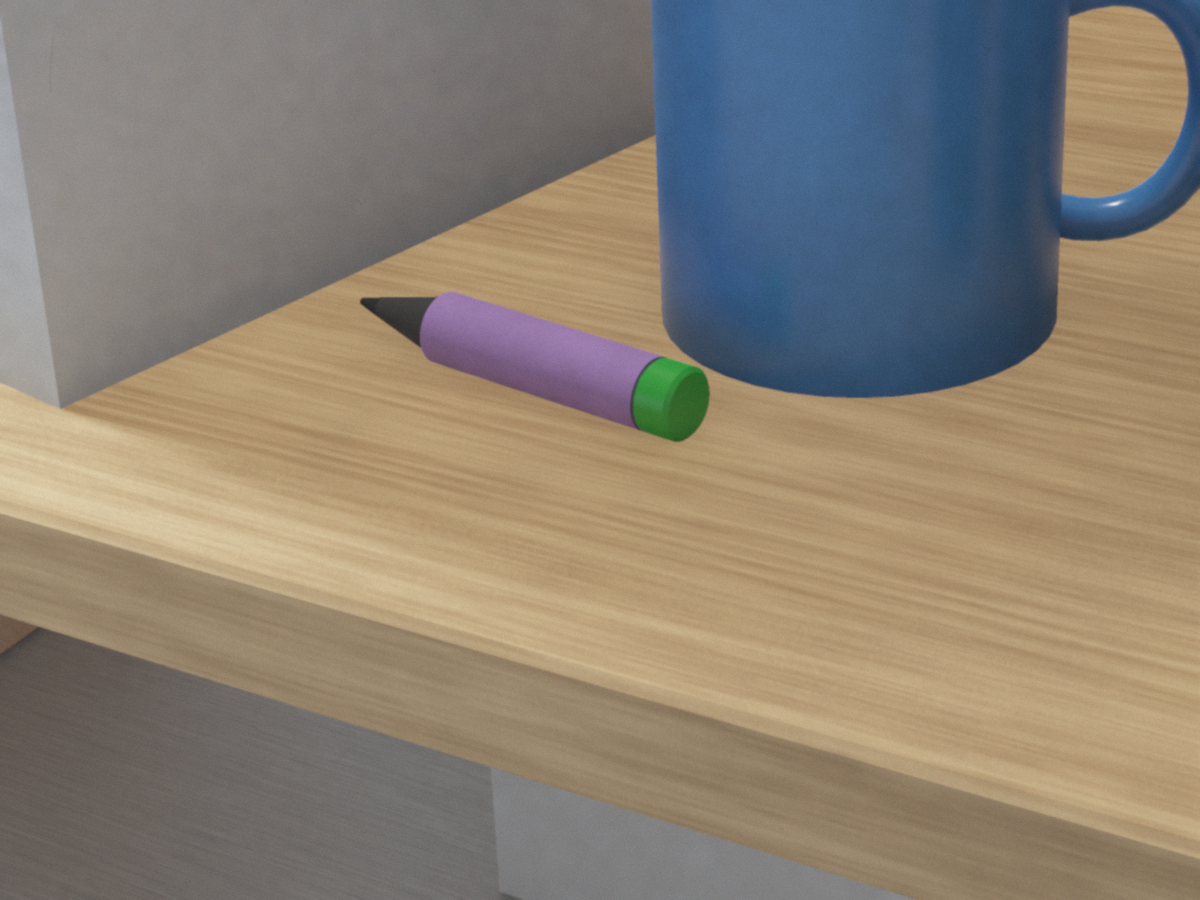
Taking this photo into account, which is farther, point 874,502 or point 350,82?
point 350,82

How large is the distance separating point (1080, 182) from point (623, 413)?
17.7 centimetres

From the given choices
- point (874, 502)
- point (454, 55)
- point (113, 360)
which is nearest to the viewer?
point (874, 502)

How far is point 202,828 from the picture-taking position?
2001 mm

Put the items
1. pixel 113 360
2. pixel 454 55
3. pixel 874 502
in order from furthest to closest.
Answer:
pixel 454 55 > pixel 113 360 > pixel 874 502

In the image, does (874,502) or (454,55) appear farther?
(454,55)

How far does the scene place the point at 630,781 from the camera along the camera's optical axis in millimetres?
508

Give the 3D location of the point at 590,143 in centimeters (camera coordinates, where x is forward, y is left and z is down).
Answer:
(71.7, 0.3, -8.1)

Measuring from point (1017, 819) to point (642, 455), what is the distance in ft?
0.465

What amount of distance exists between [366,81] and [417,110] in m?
0.020

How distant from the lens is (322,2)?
0.630 m

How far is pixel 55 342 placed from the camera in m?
0.599

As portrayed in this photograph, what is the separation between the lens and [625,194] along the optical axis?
70.1 centimetres

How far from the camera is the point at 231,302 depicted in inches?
25.04

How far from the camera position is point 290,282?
25.54 inches

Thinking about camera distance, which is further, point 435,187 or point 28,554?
point 435,187

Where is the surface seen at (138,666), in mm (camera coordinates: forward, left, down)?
(2202, 374, 175)

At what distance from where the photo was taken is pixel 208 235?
2.048 ft

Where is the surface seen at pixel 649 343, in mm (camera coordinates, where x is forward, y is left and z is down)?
(623, -11, -24)

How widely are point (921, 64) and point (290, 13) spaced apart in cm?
15.3

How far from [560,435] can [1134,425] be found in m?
0.122

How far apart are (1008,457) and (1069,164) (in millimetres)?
162

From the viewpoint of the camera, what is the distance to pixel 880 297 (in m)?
0.583
